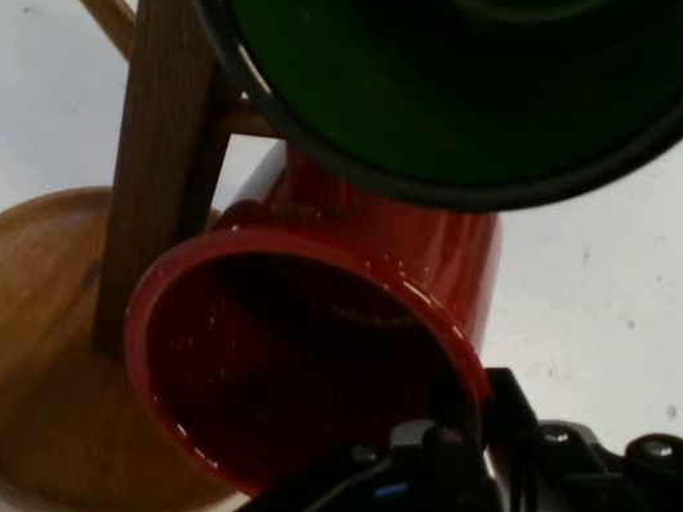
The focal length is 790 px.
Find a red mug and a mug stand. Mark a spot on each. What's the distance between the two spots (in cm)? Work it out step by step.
Red mug: at (287, 336), depth ≈ 24.1 cm
Mug stand: at (30, 399), depth ≈ 28.4 cm
Gap across the image ≈ 9.7 cm
Depth gap = 28.4 − 24.1 = 4.3 cm
Total distance = √(gap across the image² + depth gap²) = √(9.7² + 4.3²) = 10.6 cm
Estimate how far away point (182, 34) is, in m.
0.19
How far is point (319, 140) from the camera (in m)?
0.14
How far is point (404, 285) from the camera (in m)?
0.16
